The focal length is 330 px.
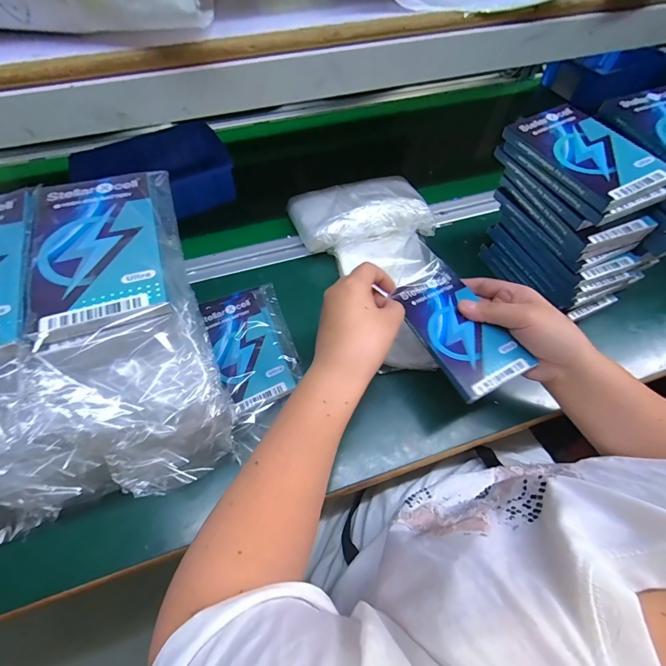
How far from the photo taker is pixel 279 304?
1.365 feet

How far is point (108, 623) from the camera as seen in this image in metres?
0.804

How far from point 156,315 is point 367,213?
1.029 feet

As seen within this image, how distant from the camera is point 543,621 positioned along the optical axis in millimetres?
146

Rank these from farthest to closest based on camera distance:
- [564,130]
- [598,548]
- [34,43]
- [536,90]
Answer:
[536,90] → [564,130] → [34,43] → [598,548]

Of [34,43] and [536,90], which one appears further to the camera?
[536,90]

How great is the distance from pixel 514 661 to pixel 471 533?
0.078 metres

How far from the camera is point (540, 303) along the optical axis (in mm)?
310

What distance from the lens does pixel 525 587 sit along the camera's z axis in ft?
0.546

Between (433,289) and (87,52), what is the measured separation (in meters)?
0.354

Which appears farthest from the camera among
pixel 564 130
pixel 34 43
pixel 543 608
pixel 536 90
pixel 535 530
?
pixel 536 90

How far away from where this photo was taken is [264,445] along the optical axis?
0.239m

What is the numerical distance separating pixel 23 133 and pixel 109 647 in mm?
1080

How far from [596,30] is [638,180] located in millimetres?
224

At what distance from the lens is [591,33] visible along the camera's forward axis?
0.376 meters

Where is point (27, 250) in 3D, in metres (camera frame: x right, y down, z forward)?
(-0.201, -0.054, 0.219)

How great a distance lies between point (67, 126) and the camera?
291 millimetres

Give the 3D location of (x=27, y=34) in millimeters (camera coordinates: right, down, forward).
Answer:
(-242, -236, 264)

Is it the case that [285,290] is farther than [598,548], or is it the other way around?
[285,290]

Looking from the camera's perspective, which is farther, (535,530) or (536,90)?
(536,90)

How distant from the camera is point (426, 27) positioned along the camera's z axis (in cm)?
31.5

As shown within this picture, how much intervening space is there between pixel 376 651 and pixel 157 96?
409 mm

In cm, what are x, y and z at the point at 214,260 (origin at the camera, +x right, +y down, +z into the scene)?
(-16.4, -10.0, 46.1)
